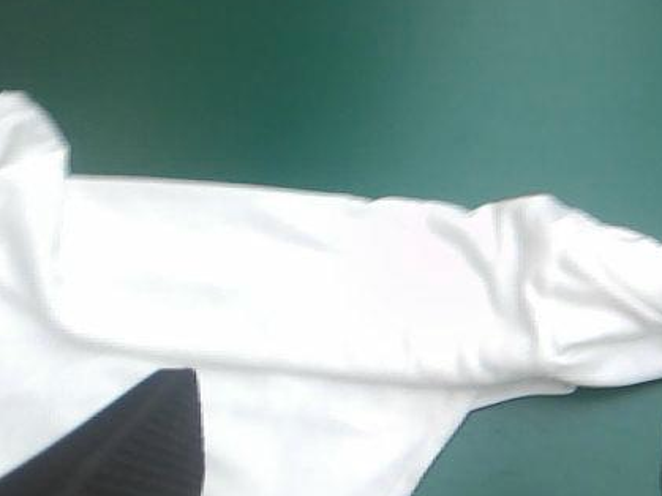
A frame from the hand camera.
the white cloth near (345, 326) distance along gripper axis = 29 cm
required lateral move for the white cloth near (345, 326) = Left
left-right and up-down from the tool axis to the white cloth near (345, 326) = 5 cm left, then 14 cm down
